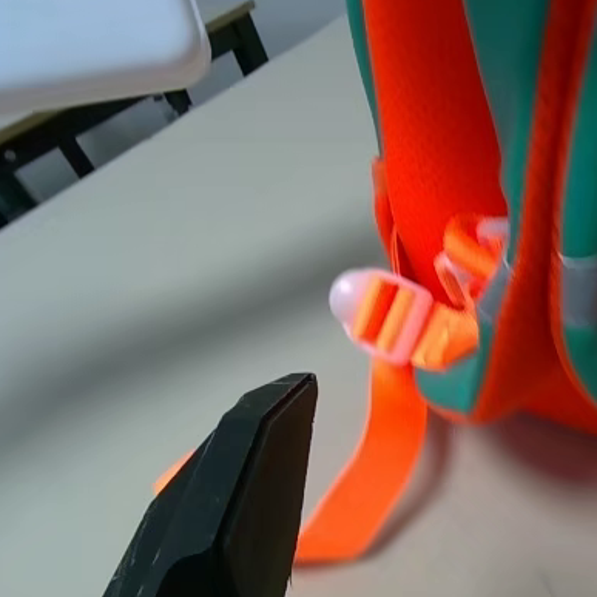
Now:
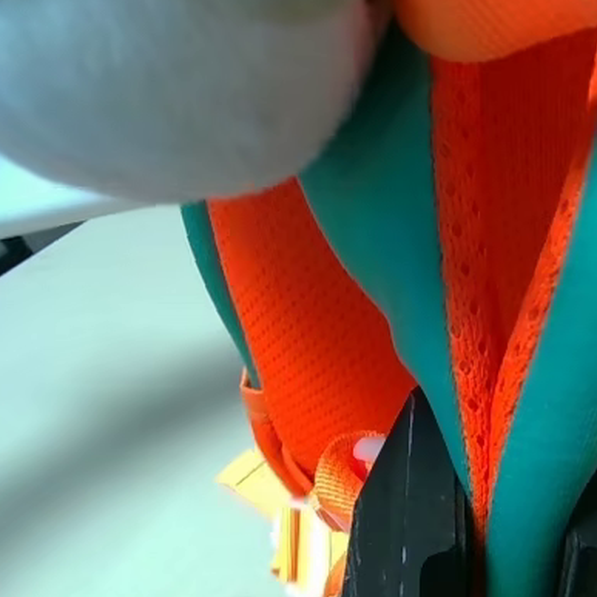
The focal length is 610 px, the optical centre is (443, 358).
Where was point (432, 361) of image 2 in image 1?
moved
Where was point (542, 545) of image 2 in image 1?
moved
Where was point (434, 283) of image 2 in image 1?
moved
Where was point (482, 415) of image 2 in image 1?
moved
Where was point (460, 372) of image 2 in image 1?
moved
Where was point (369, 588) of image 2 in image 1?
on the gripper
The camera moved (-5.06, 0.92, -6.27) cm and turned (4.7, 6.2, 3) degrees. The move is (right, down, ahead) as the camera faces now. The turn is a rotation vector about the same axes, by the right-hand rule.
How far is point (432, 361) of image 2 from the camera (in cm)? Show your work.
Match in image 1: it moved, so can't triangulate
Depth by eye ≈ 8.3 cm
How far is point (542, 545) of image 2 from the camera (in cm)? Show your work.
Match in image 1: it moved, so can't triangulate
Depth by eye ≈ 8.0 cm
